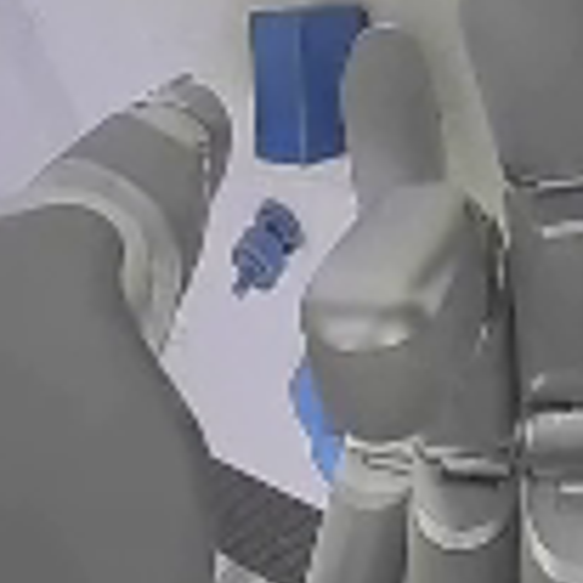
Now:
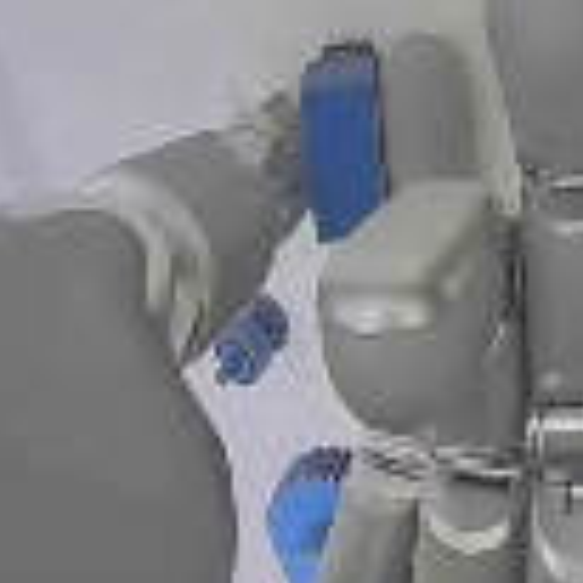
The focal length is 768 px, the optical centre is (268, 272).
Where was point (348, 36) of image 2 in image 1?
out of view
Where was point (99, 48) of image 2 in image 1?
out of view
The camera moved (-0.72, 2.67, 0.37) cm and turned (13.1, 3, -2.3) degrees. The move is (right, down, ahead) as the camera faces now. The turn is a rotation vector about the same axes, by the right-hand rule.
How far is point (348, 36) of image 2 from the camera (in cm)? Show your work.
In image 1: out of view, so can't triangulate
Estimated depth ~ 14.1 cm
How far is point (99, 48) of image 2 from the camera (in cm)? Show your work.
In image 1: out of view, so can't triangulate
Estimated depth ~ 18.5 cm
